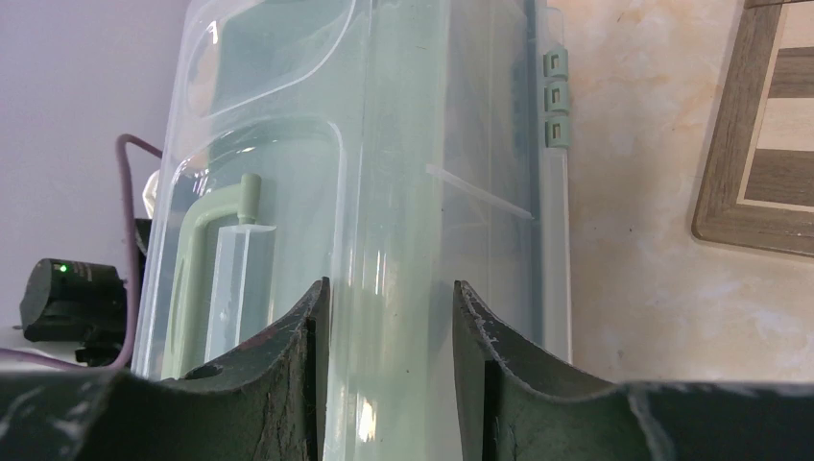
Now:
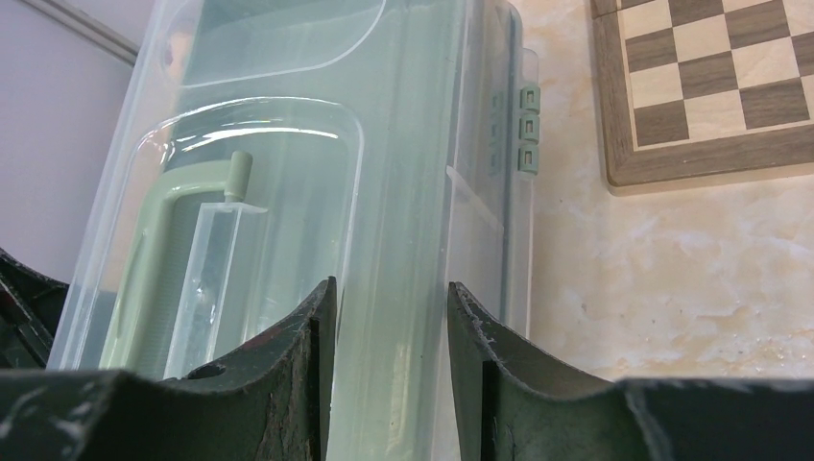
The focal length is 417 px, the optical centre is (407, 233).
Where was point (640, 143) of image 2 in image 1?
[748, 195]
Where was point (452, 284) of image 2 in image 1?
moved
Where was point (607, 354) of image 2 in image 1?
hidden
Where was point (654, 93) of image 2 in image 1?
[791, 134]
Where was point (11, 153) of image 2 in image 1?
[107, 45]
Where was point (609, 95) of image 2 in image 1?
[729, 122]
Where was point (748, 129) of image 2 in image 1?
out of view
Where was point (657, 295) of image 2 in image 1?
[707, 368]
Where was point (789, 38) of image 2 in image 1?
out of view
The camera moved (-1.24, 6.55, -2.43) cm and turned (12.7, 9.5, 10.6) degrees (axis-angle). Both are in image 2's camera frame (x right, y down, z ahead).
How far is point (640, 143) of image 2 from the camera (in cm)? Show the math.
Same point in image 1: (748, 195)
Lens distortion: small
Without the rotation = (748, 195) rotated by (-12.7, -9.5, -10.6) degrees = (640, 237)
Parallax in y = 237 - 143 = 94 px
Pixels from centre = 237 - 233 = 4 px
Depth = (focal length · move down - pixels from centre · move ahead) / parallax = (417 · 6.55 - 4 · (-2.43)) / 94 = (2731.35 - (-9.72)) / 94 = 2741.07 / 94 = 29.2 cm
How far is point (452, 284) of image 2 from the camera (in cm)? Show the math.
Same point in image 1: it moved, so can't triangulate
Depth ≈ 13.9 cm
